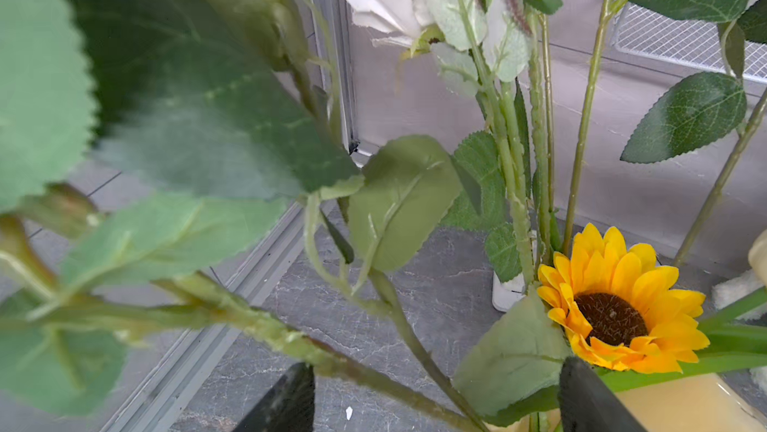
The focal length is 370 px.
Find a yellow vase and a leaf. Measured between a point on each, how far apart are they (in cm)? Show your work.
Yellow vase: pixel (698, 419), depth ≈ 19.1 cm
Leaf: pixel (698, 112), depth ≈ 16.8 cm
Gap in the image plane ≈ 14.6 cm
Depth gap = 19.1 - 16.8 = 2.3 cm
Total distance = √(gap in the image plane² + depth gap²) = √(14.6² + 2.3²) = 14.8 cm
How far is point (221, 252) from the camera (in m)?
0.068
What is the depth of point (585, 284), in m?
0.174
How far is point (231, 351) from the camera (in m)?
0.397
